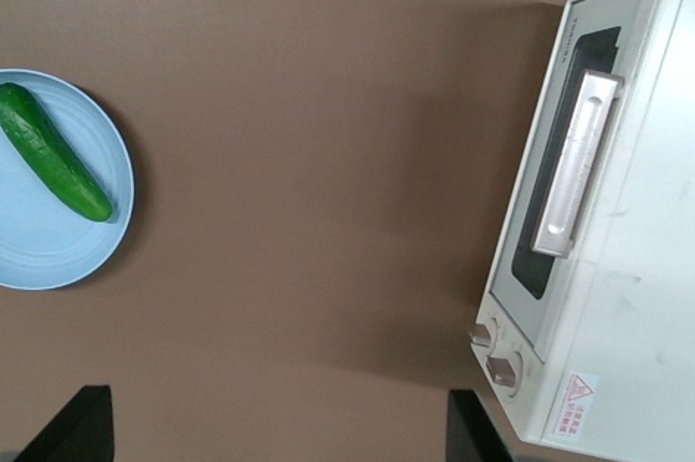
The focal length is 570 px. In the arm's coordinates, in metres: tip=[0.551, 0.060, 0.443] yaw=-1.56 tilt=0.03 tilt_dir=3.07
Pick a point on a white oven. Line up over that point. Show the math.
White oven: pixel (632, 337)
Spot straight below the gripper: (320, 178)
Offset right in the picture ≈ 0.225 m
Offset up in the picture ≈ -0.091 m
Picture right, in the arm's axes = (cos(yaw), sin(yaw)) = (cos(-1.56), sin(-1.56)) = (0.011, -1.000)
Picture up, in the arm's axes = (-sin(yaw), cos(yaw)) = (1.000, 0.011)
Move = offset right * picture right + offset up * picture up = 0.225 * (0.011, -1.000) + (-0.091) * (1.000, 0.011) = (-0.089, -0.226) m
New position = tip + move = (0.551, 0.060) + (-0.089, -0.226) = (0.462, -0.166) m
Distance to move = sqrt((-0.089)^2 + (-0.226)^2) = 0.243 m
Lined up before moving (within 0.02 m)? 0.243 >= 0.02, so no
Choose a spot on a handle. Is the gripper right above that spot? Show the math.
Handle: pixel (600, 90)
Spot straight below the gripper: (320, 178)
Offset right in the picture ≈ 0.197 m
Offset up in the picture ≈ 0.083 m
Picture right, in the arm's axes = (cos(yaw), sin(yaw)) = (cos(-1.56), sin(-1.56)) = (0.011, -1.000)
Picture up, in the arm's axes = (-sin(yaw), cos(yaw)) = (1.000, 0.011)
Move = offset right * picture right + offset up * picture up = 0.197 * (0.011, -1.000) + 0.083 * (1.000, 0.011) = (0.085, -0.196) m
New position = tip + move = (0.551, 0.060) + (0.085, -0.196) = (0.636, -0.136) m
Distance to move = sqrt(0.085^2 + (-0.196)^2) = 0.214 m
Lined up (within 0.02 m)? 0.214 >= 0.02, so no
